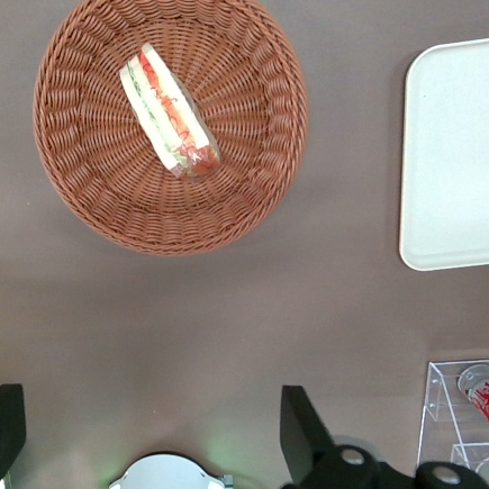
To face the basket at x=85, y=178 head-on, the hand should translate 10.8 cm left and 8.0 cm up.
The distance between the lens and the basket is 51.9 cm.
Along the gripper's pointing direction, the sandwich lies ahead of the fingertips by 28.2 cm.
